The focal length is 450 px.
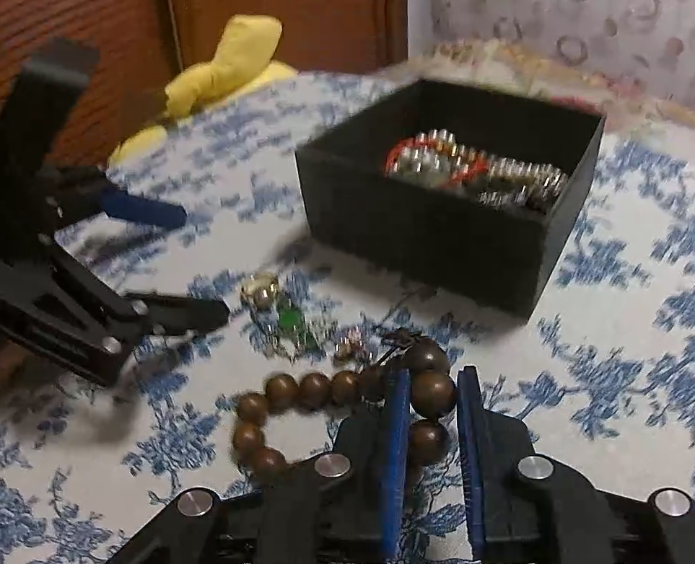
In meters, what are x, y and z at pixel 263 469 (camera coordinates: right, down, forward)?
(-0.032, 0.066, 0.147)

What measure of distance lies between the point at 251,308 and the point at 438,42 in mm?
2343

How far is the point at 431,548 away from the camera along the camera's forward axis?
0.127m

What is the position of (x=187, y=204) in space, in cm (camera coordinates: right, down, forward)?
(-11.8, -5.4, 30.5)

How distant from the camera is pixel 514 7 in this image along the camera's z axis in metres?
1.719

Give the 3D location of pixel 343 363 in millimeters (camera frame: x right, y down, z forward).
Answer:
(-2, 35, 189)

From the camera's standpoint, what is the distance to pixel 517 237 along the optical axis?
6.31 inches

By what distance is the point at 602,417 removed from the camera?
0.147 m

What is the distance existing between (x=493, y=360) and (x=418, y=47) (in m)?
2.369

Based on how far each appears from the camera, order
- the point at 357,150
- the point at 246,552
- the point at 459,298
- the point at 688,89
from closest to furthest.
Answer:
the point at 246,552, the point at 459,298, the point at 357,150, the point at 688,89

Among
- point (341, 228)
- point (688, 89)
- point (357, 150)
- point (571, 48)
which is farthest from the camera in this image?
point (571, 48)

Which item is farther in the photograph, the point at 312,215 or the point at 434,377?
the point at 312,215

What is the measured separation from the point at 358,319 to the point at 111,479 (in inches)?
5.40

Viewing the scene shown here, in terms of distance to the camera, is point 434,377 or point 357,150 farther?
point 357,150

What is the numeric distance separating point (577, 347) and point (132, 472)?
20.0 centimetres

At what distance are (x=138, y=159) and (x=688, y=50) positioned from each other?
80.72 inches

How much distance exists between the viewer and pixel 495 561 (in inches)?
2.48

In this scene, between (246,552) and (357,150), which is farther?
(357,150)

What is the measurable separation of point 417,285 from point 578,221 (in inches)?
4.26

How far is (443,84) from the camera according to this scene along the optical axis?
27.0cm

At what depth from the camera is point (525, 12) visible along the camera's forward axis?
5.597 ft

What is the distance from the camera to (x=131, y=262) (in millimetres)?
266

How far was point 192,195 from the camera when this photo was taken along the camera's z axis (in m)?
0.315
